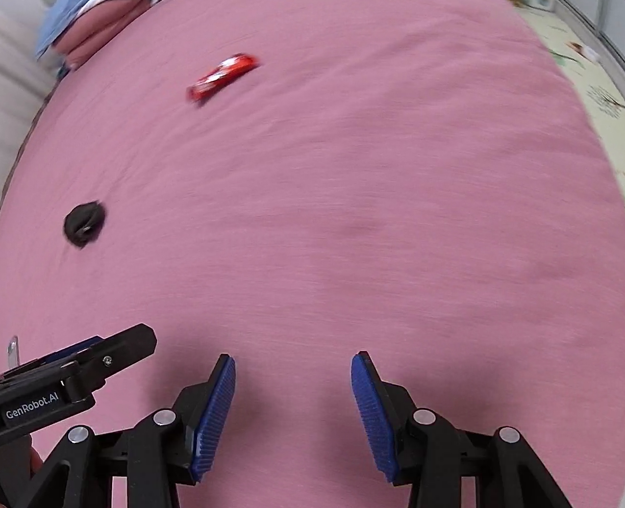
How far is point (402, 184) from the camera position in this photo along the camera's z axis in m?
0.244

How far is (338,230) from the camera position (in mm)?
249

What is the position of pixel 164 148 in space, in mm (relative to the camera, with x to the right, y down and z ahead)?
(-205, -155, 373)

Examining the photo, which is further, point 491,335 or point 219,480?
point 219,480

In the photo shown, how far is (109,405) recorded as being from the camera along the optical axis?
0.904ft

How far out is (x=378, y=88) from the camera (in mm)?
283

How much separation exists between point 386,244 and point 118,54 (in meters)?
1.104

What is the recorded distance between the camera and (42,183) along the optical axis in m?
0.578

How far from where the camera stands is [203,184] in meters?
0.319

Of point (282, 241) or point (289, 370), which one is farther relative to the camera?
point (282, 241)

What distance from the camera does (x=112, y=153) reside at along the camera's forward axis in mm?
435

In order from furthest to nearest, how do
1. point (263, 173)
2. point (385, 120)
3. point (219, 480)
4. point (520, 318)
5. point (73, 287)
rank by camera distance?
point (73, 287) → point (263, 173) → point (385, 120) → point (219, 480) → point (520, 318)

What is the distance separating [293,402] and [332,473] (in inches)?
2.65

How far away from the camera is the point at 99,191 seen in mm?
411

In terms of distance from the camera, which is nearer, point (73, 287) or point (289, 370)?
point (289, 370)

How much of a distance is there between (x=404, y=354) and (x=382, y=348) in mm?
17

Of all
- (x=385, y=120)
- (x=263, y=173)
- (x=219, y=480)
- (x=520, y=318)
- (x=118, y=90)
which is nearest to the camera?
(x=520, y=318)

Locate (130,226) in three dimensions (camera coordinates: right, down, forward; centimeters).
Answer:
(-24.1, -4.2, 34.9)

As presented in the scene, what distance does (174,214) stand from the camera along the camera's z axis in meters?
0.322

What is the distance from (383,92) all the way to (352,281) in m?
0.202

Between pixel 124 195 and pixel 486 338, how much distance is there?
46.9cm

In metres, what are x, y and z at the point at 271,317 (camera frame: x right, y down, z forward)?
(-0.034, 0.052, 0.244)

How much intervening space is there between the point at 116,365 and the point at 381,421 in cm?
12.8
